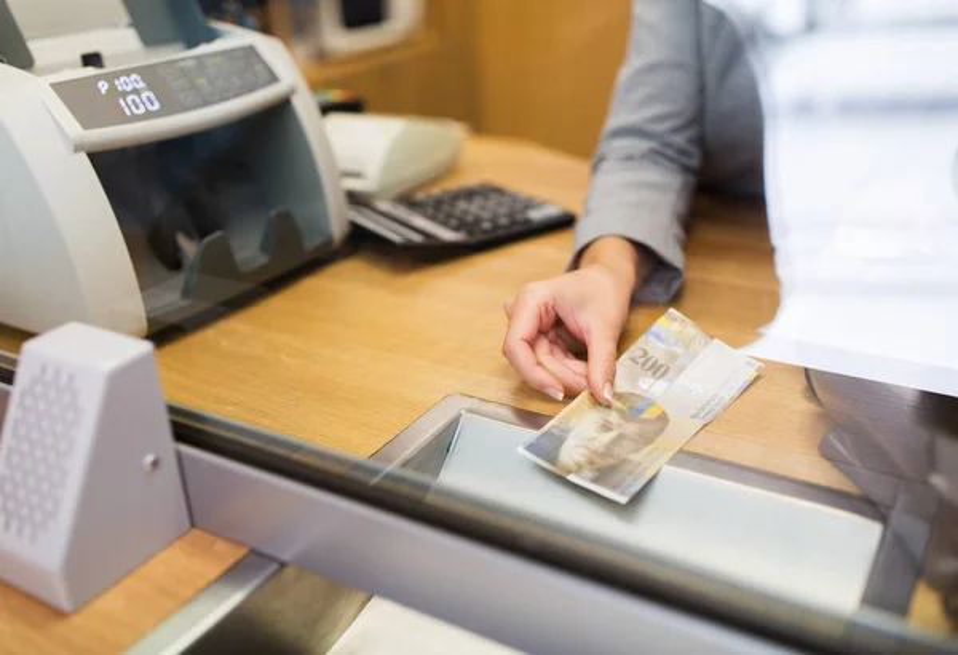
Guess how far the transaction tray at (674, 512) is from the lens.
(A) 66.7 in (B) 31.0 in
B
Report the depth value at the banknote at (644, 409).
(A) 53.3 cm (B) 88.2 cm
B
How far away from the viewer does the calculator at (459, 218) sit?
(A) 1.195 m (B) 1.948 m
A
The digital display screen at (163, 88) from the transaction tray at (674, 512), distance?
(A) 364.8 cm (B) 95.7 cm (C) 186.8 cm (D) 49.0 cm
D
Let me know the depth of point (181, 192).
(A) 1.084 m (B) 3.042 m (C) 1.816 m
A
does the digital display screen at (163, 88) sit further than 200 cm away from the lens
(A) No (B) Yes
A
